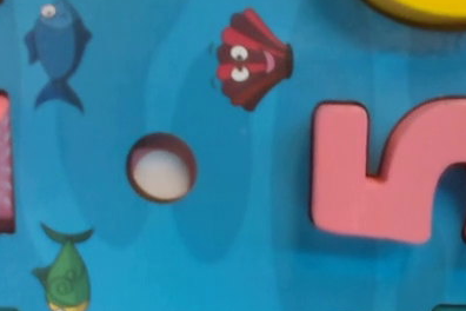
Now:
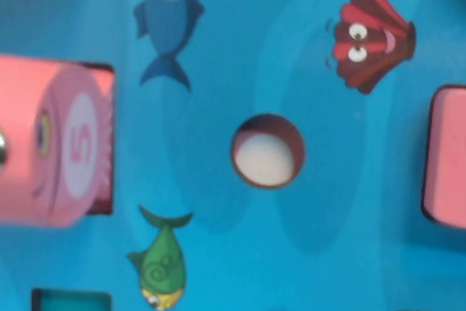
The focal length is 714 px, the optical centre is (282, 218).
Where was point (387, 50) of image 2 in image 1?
[268, 69]
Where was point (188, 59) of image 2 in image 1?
[79, 82]
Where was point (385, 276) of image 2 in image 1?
[279, 280]
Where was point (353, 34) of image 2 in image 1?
[235, 56]
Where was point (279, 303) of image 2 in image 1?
[181, 310]
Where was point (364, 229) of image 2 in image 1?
[256, 237]
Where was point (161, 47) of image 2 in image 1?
[53, 72]
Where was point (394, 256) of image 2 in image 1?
[286, 261]
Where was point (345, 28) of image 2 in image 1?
[227, 51]
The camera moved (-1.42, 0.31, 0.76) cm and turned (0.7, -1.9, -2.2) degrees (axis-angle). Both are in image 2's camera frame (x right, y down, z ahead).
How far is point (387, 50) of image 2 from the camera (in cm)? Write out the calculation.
In image 1: (268, 69)
Lens distortion: small
Without the rotation = (268, 69) rotated by (-0.7, 1.9, 2.2) degrees = (297, 78)
Shift in x = 297 - 387 = -90 px
Pixels from centre = 297 - 282 = 15 px
Depth = (focal length * move right - pixels from centre * move ahead) / shift = (714 * (-1.42) - 15 * 0.76) / (-90) = (-1013.88 - 11.4) / (-90) = -1025.28 / (-90) = 11.4 cm
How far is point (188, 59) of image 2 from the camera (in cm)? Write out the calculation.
In image 1: (79, 82)
Lens distortion: small
Without the rotation = (79, 82) rotated by (-0.7, 1.9, 2.2) degrees = (110, 85)
Shift in x = 110 - 188 = -78 px
Pixels from centre = 110 - 282 = -172 px
Depth = (focal length * move right - pixels from centre * move ahead) / shift = (714 * (-1.42) - (-172) * 0.76) / (-78) = (-1013.88 - (-130.72)) / (-78) = -883.16 / (-78) = 11.3 cm
